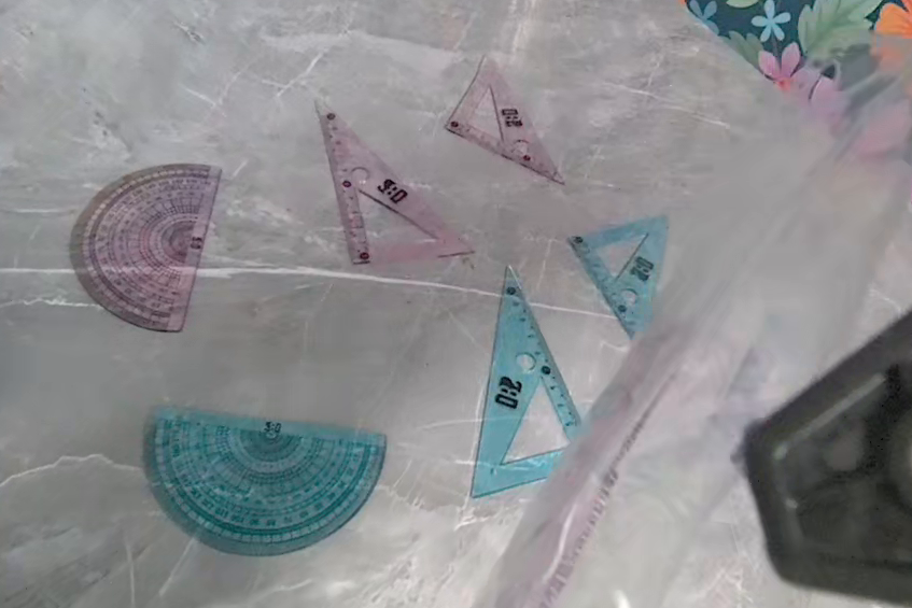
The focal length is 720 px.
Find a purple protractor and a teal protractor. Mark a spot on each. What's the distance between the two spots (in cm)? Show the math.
Purple protractor: at (138, 239), depth ≈ 35.1 cm
Teal protractor: at (260, 485), depth ≈ 30.4 cm
Gap in the image plane ≈ 12.9 cm
Depth gap = 35.1 − 30.4 = 4.7 cm
Straight-line distance = √(gap in the image plane² + depth gap²) = √(12.9² + 4.7²) = 13.7 cm
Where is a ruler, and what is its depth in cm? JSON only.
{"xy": [360, 175], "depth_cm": 41.4}
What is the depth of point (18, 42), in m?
0.40
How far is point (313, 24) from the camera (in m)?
0.47
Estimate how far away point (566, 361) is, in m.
0.38
